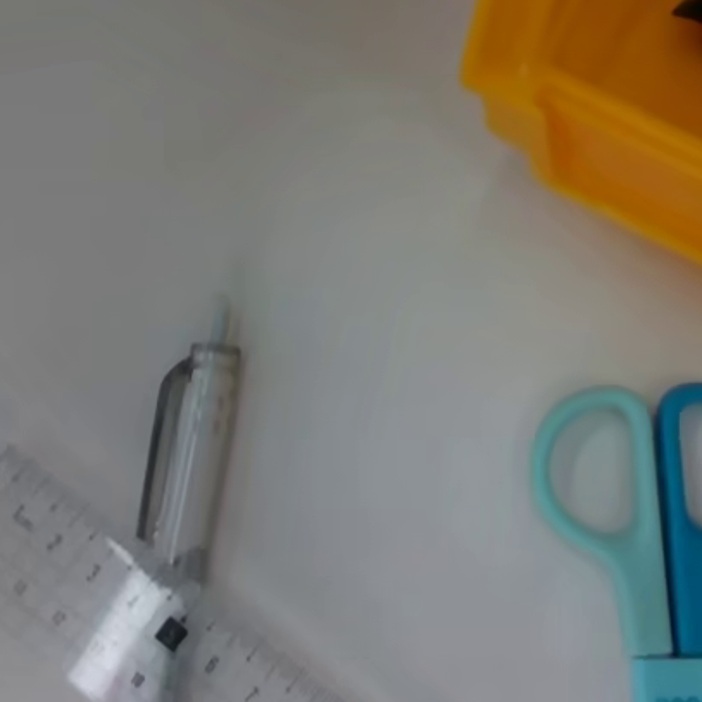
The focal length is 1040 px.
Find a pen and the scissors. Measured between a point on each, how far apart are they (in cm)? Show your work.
Pen: at (190, 444), depth ~ 22.4 cm
Scissors: at (664, 488), depth ~ 21.8 cm
Gap across the image ~ 10.1 cm
Depth gap = 22.4 - 21.8 = 0.6 cm
Distance = sqrt(gap across the image**2 + depth gap**2) = sqrt(10.1**2 + 0.6**2) = 10.1 cm
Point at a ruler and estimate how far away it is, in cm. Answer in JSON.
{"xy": [97, 618], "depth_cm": 21.7}
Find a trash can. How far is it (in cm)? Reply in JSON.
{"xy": [699, 144], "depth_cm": 17.6}
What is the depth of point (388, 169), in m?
0.241
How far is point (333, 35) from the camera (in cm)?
25.0
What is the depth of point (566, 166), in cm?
20.6
